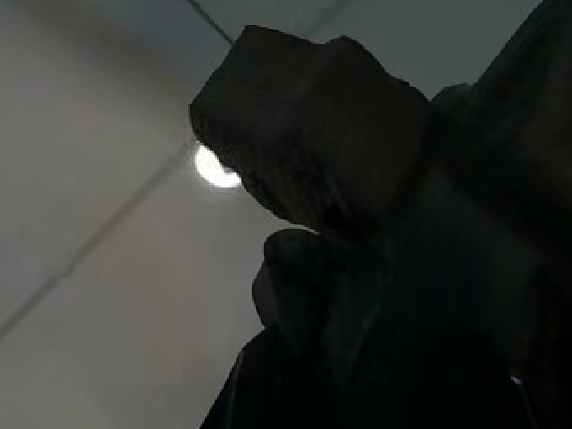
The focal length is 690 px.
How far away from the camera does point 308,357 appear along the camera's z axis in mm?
98

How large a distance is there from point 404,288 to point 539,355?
23mm

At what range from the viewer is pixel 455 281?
3.63 inches

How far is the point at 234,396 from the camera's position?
0.297 ft

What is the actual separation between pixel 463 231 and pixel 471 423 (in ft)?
0.082

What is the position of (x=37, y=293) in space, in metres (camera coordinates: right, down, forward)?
(-0.219, 0.070, 0.608)

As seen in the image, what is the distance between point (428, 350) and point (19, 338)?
1.913 ft

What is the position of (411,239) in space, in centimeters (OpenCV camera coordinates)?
(1.7, 0.3, 9.2)

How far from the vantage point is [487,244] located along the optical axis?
9.2 cm

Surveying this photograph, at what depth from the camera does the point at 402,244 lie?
0.092 meters

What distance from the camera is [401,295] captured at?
9.2 centimetres

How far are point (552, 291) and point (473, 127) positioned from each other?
2.6 centimetres

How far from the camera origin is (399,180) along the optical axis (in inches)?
3.81

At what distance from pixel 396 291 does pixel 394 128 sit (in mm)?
24

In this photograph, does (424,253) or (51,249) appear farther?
(51,249)

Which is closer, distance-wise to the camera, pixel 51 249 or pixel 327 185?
pixel 327 185

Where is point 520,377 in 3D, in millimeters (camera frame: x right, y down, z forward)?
(32, 22, 92)

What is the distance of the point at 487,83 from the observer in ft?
0.334

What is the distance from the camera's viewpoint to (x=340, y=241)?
104 mm
